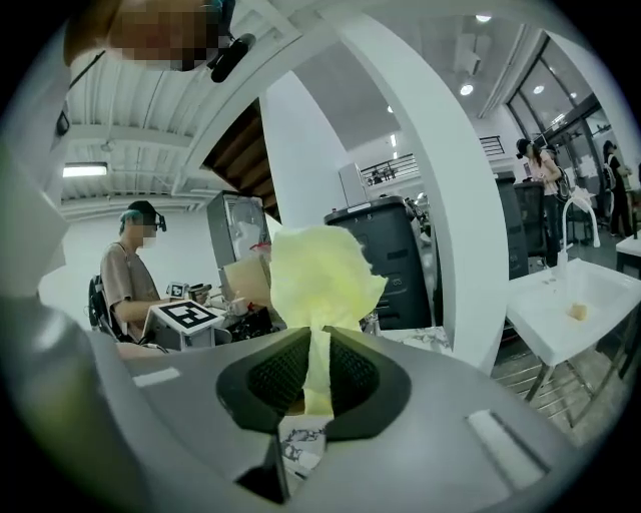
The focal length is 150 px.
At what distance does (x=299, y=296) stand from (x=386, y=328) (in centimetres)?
96.6

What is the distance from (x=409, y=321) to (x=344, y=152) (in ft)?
10.525

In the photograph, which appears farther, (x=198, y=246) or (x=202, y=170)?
(x=198, y=246)

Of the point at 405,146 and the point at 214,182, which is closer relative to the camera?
the point at 214,182

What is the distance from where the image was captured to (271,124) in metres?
0.941

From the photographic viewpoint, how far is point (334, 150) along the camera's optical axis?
2.210m

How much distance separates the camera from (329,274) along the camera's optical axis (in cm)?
11.5

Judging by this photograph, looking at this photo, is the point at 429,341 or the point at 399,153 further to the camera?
the point at 399,153

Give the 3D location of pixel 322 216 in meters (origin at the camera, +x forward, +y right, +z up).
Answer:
(1.327, 0.021, 0.326)

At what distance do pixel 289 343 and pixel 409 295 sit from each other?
2.993 feet

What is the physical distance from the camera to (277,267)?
116mm

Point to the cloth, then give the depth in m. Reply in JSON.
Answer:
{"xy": [317, 286], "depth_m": 0.114}

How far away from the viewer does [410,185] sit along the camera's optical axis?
436.6 centimetres

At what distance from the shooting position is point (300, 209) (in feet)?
3.523

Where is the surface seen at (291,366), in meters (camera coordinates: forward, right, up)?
(0.082, -0.018, -0.072)

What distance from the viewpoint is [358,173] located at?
193.6 cm

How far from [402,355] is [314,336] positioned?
0.199 ft

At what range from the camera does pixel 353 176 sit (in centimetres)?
196.4
